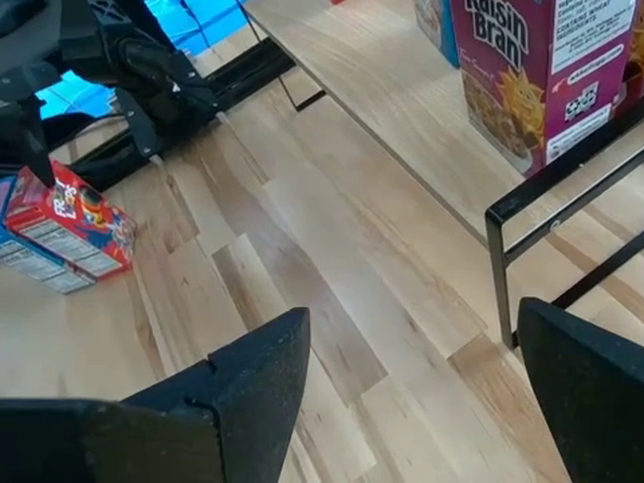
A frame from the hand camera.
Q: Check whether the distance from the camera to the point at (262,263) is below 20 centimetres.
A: Nope
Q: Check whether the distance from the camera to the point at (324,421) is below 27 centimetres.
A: Nope
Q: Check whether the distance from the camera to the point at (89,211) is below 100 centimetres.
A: Yep
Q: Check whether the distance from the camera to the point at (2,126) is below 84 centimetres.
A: Yep
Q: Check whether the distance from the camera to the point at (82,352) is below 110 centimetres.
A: Yep
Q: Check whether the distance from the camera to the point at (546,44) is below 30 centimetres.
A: Yep
